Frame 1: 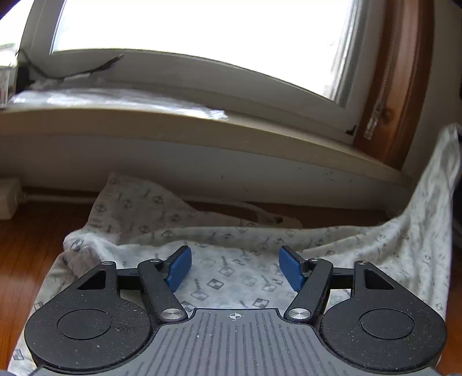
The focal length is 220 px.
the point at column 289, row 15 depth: 287 millimeters.
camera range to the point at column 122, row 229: 168 millimeters.
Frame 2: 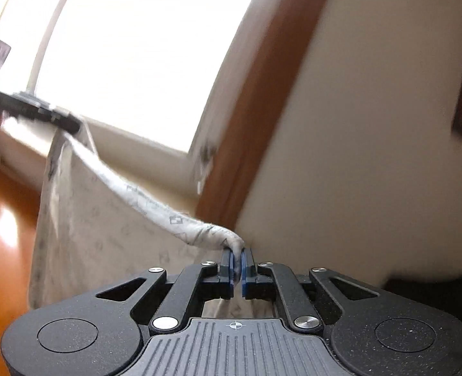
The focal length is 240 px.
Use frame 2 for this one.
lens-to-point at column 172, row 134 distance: 529 millimeters.
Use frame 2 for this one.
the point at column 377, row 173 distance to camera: 364 millimeters.
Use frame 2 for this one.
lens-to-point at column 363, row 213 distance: 377 millimeters.
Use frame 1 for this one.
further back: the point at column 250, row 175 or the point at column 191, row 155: The point at column 250, row 175.
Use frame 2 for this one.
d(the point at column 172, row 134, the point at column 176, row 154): 58 millimeters.
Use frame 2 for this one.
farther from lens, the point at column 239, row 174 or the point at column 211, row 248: The point at column 239, row 174.
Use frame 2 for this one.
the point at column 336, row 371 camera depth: 36 millimeters.
